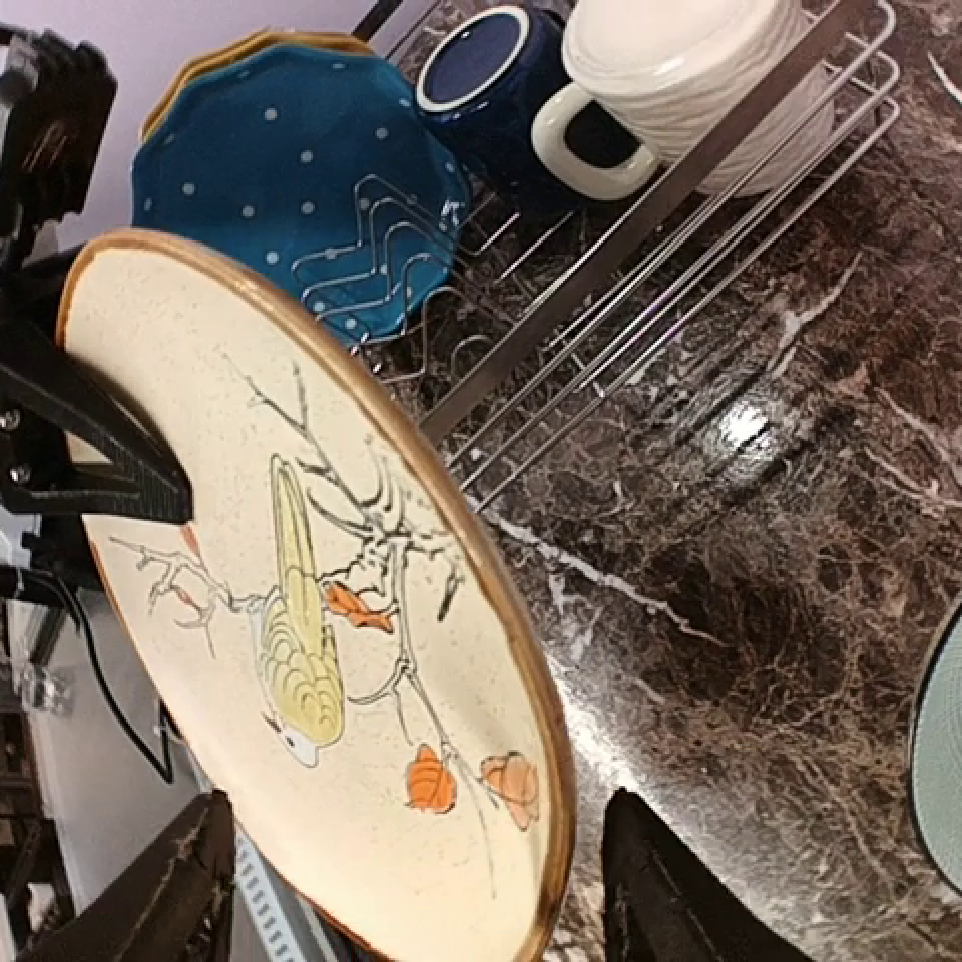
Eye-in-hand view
**When the cream floral plate at (343, 660) is the comparison point, does the dish rack at (504, 261) sit closer to the camera or farther from it?**
Farther

**gripper close to the blue plate at (267, 161): should it move right or left to line up?**
Left

**Image-frame direction for moving the dish rack at (504, 261) into line with the gripper: left or right?**
Left

